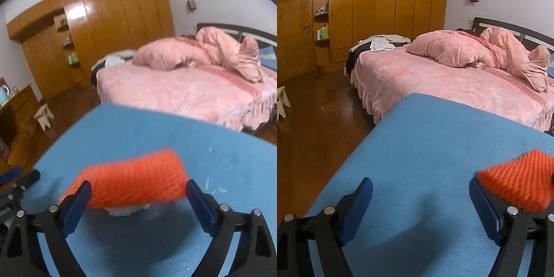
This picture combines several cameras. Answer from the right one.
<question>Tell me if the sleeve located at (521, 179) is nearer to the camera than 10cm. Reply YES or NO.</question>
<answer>NO</answer>
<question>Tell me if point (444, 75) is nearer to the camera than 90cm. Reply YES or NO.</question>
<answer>YES</answer>
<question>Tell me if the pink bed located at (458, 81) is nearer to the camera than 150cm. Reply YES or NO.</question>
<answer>YES</answer>
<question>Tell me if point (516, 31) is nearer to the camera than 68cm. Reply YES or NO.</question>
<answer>NO</answer>
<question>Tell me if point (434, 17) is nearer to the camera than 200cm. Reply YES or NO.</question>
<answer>NO</answer>
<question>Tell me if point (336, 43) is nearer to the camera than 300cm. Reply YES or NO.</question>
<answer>YES</answer>
